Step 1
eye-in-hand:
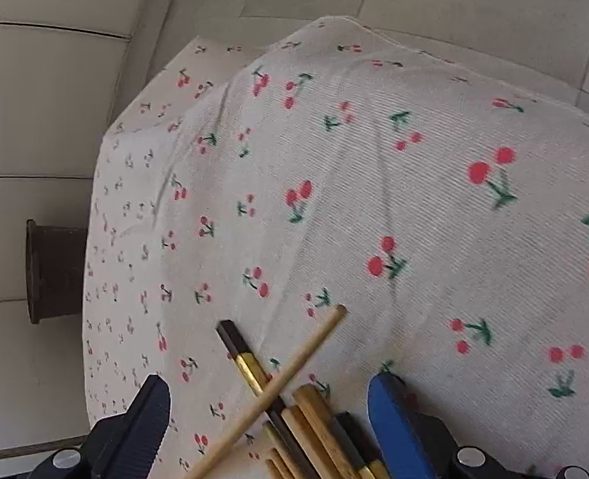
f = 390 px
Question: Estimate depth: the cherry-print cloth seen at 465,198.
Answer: 9.3 centimetres

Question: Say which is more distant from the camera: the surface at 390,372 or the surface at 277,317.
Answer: the surface at 277,317

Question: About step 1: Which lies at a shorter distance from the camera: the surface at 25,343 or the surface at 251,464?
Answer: the surface at 251,464

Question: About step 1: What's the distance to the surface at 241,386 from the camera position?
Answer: 16.3 centimetres

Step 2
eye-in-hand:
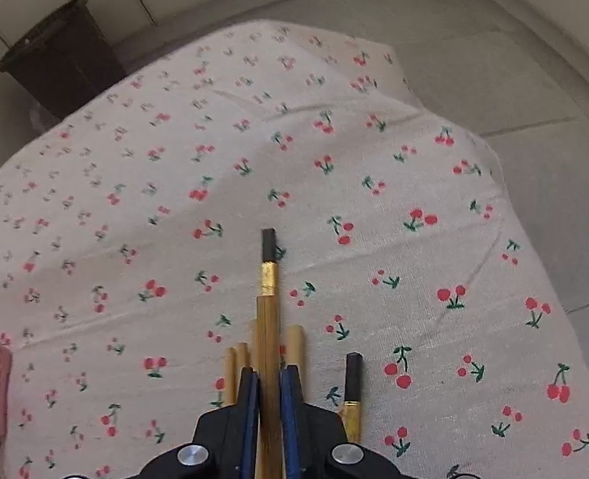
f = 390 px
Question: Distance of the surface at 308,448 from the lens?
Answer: 7.4 centimetres

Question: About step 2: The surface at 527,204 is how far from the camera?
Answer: 46.1 centimetres

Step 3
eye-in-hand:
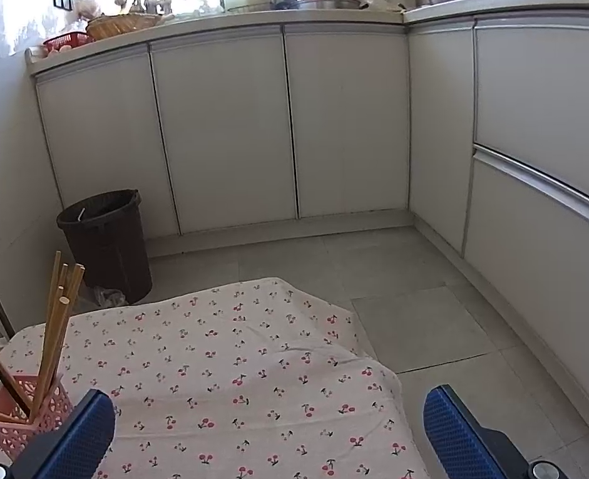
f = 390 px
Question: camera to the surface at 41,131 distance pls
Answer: 103.6 centimetres

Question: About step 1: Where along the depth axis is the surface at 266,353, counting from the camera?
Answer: 15.0 centimetres

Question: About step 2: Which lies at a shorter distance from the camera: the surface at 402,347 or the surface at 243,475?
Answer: the surface at 243,475

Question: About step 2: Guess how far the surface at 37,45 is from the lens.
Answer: 59.3 centimetres

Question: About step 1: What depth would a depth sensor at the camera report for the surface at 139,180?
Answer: 23.6 centimetres

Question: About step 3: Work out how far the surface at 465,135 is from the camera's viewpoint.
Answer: 91.4 centimetres

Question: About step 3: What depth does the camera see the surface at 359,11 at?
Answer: 104.6 centimetres

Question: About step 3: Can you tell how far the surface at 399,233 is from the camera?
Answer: 138.2 centimetres

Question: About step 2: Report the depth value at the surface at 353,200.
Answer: 20.7 centimetres

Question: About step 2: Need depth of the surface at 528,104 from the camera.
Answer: 55.3 centimetres

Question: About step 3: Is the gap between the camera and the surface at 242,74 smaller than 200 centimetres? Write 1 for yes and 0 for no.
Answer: 1

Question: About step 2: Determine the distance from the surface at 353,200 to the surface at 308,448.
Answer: 15.1 centimetres

